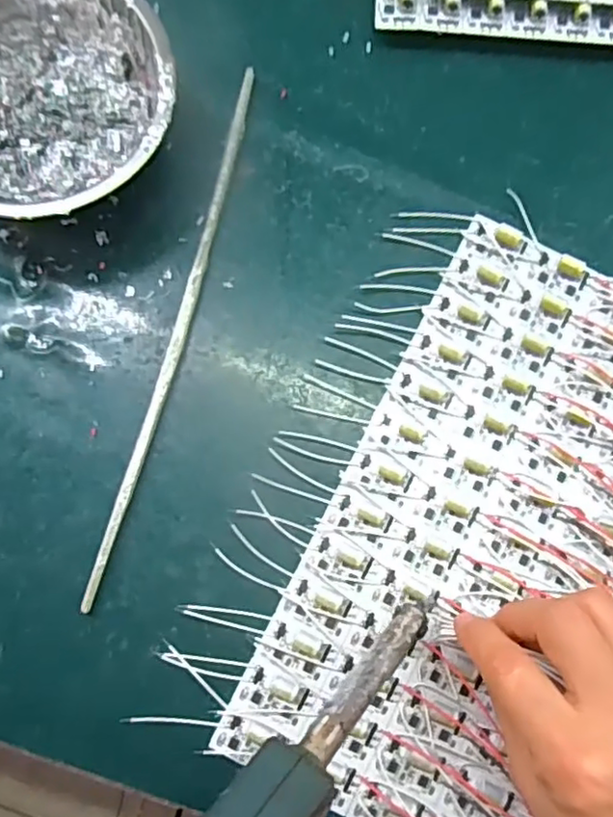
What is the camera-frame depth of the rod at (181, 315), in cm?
30.7
